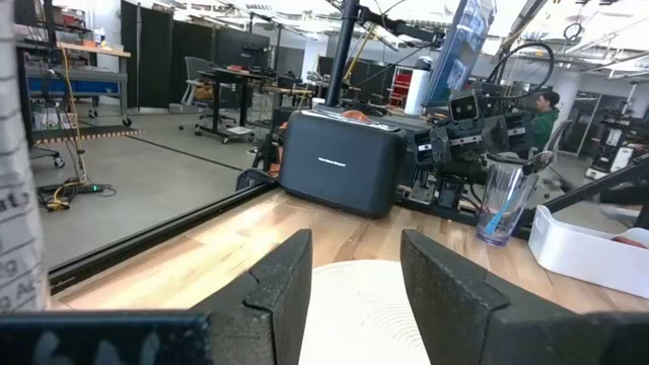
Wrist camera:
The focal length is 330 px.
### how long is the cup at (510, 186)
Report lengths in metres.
0.158 metres

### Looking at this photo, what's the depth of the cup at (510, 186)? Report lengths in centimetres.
59.2 centimetres

